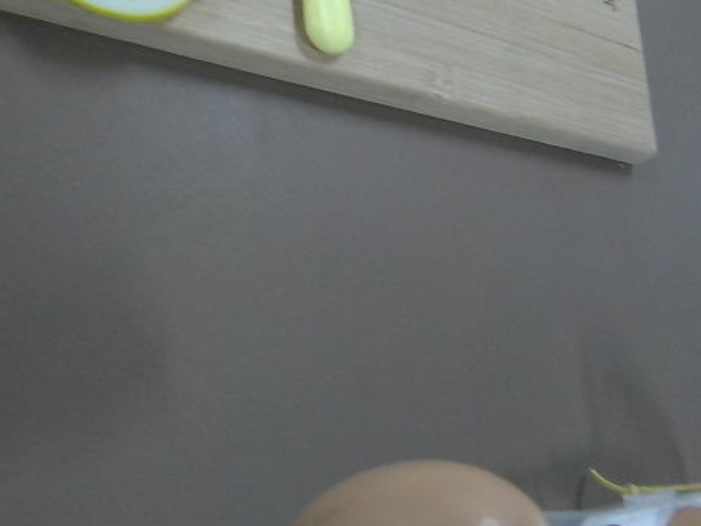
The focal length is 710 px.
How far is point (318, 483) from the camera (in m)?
0.259
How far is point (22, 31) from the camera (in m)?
0.252
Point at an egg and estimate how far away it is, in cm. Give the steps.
Position in the image: (405, 517)
Edge pixels: (299, 516), (543, 516)
Size in the image = 543 - 299 = 244 px
Real size ≈ 5.1 cm
Depth = focal length · real size / size in the image = 710 · 5.1 / 244 = 14.8 cm
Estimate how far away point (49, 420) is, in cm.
22.2
